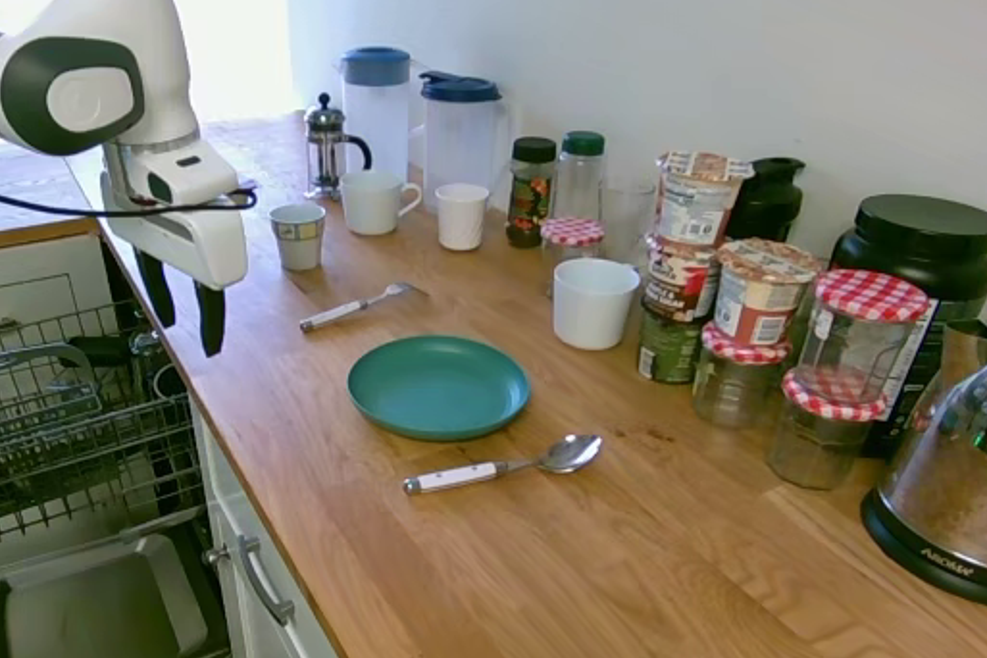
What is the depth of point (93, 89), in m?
0.563
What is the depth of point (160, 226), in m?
0.700
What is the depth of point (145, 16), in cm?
58.9
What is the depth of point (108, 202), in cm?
75.8
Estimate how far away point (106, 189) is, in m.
0.748
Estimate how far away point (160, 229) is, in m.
0.703
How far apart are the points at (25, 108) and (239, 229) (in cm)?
19.1
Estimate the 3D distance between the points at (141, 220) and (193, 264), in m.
0.087
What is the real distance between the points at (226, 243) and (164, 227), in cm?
7.7
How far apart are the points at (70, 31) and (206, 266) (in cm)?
20.4
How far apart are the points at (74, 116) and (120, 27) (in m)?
0.083
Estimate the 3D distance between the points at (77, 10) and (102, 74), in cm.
5.0
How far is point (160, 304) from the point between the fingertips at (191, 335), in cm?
4.8
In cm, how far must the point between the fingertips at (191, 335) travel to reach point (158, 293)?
5.6
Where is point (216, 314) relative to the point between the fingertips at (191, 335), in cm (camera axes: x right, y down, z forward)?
4.0, -1.7, -5.8
